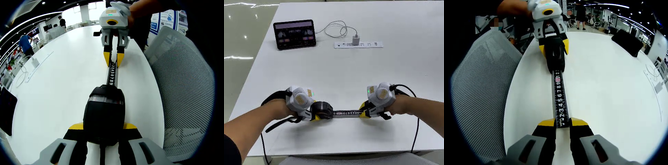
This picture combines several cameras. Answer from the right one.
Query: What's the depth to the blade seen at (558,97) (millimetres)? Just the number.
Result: 140
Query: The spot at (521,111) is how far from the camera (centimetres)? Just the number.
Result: 13.7
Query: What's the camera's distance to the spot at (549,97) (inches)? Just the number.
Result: 6.0
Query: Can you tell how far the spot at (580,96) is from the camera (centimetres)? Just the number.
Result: 14.9
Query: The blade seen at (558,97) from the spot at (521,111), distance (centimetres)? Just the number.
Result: 9.1
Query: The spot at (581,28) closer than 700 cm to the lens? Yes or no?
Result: Yes.
